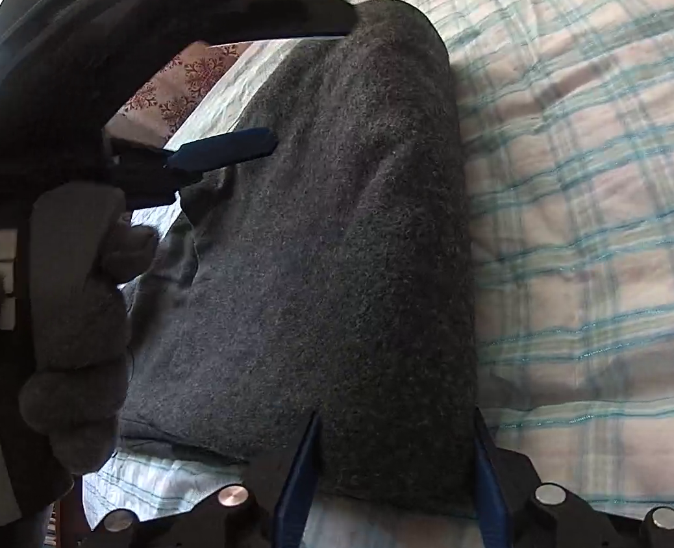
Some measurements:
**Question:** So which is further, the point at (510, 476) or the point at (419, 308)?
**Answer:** the point at (419, 308)

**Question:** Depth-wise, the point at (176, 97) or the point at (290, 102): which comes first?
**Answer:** the point at (290, 102)

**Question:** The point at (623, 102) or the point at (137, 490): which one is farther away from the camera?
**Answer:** the point at (137, 490)

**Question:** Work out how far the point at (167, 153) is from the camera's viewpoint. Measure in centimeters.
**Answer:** around 18.7 cm

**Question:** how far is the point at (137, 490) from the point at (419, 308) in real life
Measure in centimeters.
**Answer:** around 36.1 cm

